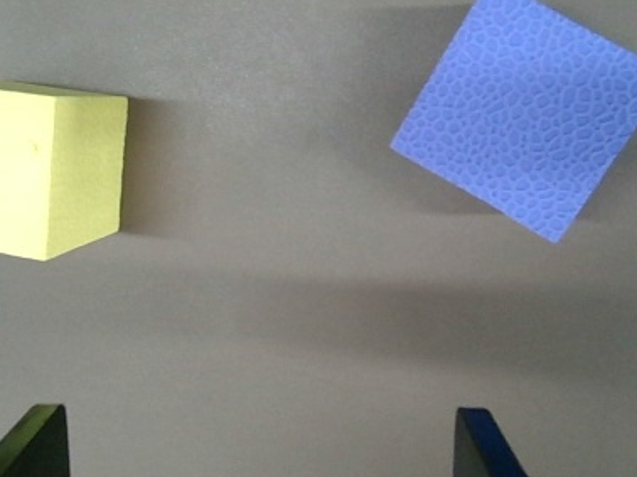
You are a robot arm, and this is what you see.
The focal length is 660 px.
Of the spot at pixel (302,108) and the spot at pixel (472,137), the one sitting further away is the spot at pixel (302,108).
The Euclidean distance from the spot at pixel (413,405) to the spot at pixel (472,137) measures 132 mm.
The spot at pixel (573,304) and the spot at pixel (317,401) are 115 mm apart.
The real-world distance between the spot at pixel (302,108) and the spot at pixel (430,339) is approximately 109 mm.
